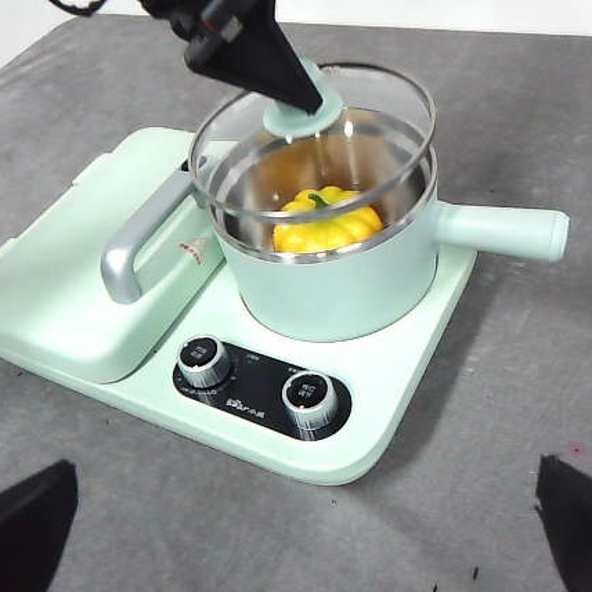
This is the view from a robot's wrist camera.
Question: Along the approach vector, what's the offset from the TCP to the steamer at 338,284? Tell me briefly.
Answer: 10.8in more.

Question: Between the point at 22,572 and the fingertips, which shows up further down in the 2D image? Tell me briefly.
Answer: In the 2D image, the point at 22,572 appears further down.

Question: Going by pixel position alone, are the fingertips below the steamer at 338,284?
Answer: Yes.

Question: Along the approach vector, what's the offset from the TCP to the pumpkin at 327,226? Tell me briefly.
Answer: 11.2in more.

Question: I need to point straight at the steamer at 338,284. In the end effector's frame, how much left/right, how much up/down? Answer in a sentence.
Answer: Shift 0.8in to the right and 1.7in down.

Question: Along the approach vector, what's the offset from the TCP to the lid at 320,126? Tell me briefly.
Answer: 12.6in more.

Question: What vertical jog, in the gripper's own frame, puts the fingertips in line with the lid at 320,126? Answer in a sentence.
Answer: Move 1.9in up.

